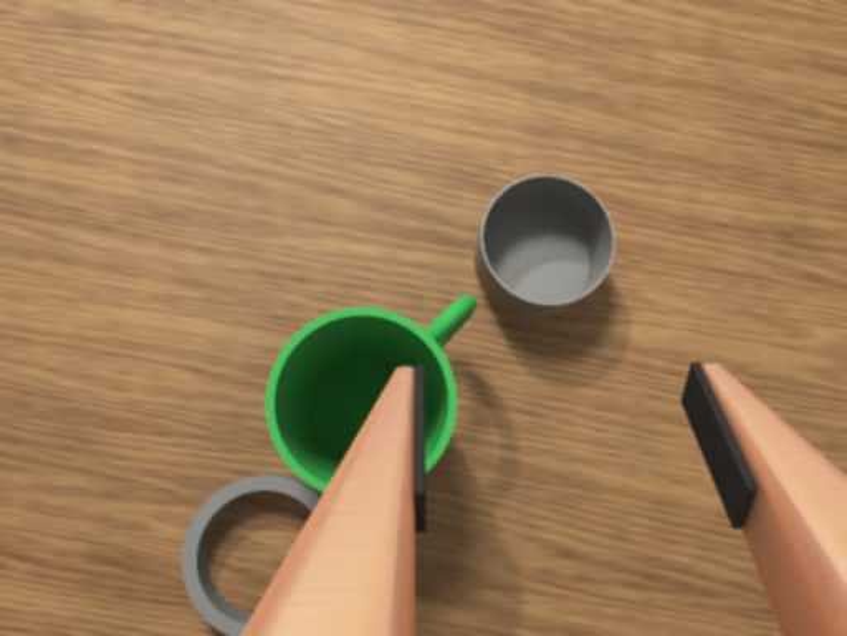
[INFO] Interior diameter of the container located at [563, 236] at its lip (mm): 79
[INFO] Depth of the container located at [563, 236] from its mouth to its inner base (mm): 48
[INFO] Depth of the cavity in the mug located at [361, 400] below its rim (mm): 114
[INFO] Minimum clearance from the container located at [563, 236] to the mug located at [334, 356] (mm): 23
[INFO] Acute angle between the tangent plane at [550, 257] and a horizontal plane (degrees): 0
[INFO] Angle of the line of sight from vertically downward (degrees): 10
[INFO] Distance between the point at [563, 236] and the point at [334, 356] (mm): 174
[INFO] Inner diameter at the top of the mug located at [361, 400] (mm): 84
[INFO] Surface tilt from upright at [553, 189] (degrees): 1
